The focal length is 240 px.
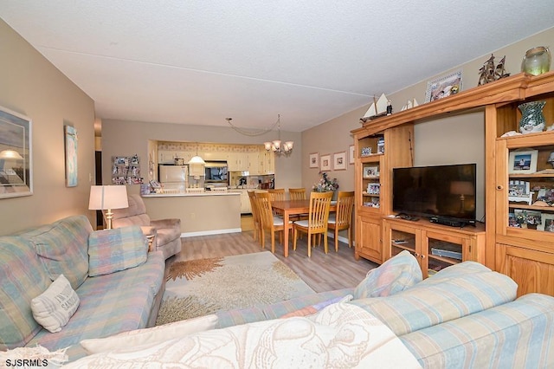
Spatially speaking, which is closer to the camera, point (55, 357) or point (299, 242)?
point (55, 357)

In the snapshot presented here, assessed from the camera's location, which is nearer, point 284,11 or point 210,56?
point 284,11

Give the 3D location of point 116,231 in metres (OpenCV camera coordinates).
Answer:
(-1.51, 0.44, 2.26)

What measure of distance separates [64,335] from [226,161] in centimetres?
652

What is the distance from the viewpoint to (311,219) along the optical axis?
3.75m

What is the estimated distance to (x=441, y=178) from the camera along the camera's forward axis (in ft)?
8.26

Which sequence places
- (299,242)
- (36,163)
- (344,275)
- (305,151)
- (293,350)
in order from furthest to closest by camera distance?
(305,151)
(299,242)
(344,275)
(36,163)
(293,350)

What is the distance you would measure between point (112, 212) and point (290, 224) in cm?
264

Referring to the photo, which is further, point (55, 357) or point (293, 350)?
point (55, 357)

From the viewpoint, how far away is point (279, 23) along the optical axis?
6.08 ft

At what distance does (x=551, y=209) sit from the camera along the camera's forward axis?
174cm

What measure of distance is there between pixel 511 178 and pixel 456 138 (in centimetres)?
91

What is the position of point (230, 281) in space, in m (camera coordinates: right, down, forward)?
(-0.55, 1.15, 2.87)

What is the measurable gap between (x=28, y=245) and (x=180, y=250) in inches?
99.0

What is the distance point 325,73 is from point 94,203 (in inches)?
116

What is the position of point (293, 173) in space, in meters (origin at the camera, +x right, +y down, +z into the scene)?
(0.42, -0.28, 6.25)

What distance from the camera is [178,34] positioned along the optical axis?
1979 mm

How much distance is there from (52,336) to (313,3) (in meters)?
2.48

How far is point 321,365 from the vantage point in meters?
0.53

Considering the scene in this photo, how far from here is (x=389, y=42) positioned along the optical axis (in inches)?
84.4

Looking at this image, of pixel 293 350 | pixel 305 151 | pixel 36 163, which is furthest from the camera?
pixel 305 151

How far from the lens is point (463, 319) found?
73 cm

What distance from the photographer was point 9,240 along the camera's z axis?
55.5 inches
